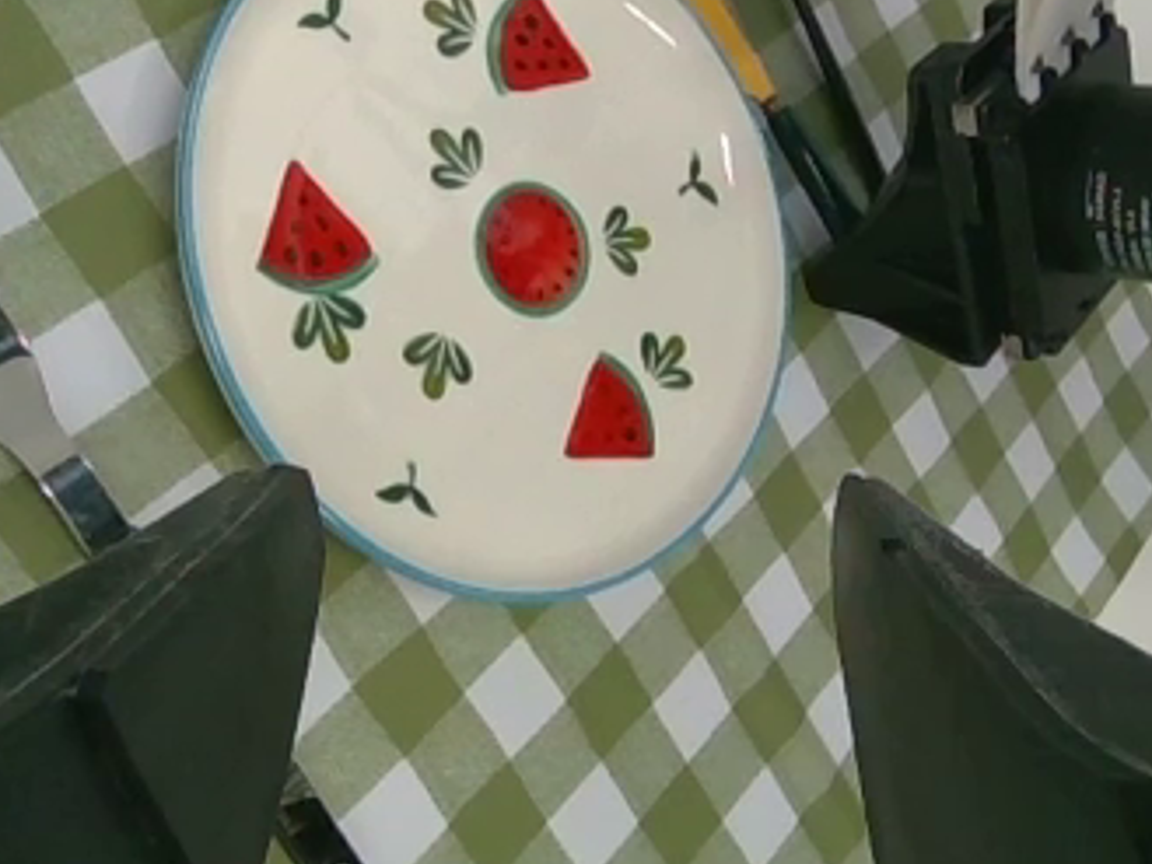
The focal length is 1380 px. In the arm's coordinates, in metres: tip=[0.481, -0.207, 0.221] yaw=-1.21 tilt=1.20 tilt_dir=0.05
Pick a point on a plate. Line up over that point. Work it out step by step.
Plate: pixel (481, 239)
Where the gripper would land: (28, 552)
Gap right in the image ≈ 0.114 m
Gap up in the image ≈ 0.094 m
Image right, in the arm's axes = (cos(yaw), sin(yaw)) = (cos(-1.21), sin(-1.21)) = (0.353, -0.936)
Image up, in the arm's axes = (-sin(yaw), cos(yaw)) = (0.936, 0.353)
Move = gap right × image right + gap up × image up = 0.114 × (0.353, -0.936) + 0.094 × (0.936, 0.353) = (0.128, -0.074) m
New position = tip + move = (0.481, -0.207) + (0.128, -0.074) = (0.609, -0.281) m
Distance to move = √(0.128² + (-0.074)²) = 0.148 m
Lined up before moving (within 0.02 m)? 0.148 ≥ 0.02, so no
